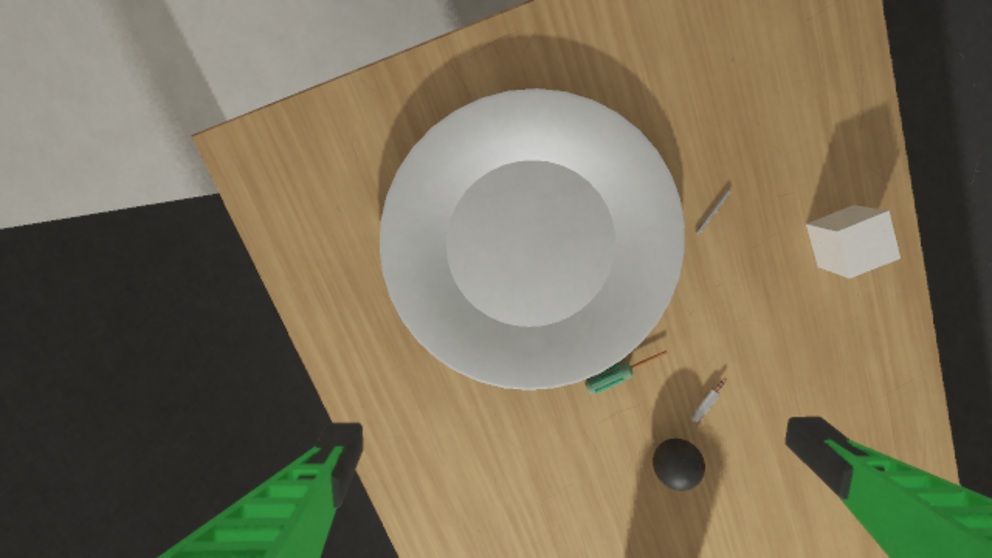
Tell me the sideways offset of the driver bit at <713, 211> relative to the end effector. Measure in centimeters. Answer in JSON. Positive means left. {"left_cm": -15.9}
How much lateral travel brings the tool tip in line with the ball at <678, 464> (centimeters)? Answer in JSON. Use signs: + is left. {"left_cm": -13.6}
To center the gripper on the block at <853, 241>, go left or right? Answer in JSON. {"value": "right"}
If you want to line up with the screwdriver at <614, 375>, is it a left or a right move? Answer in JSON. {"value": "right"}
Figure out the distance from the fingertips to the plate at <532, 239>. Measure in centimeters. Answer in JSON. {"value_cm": 28.8}
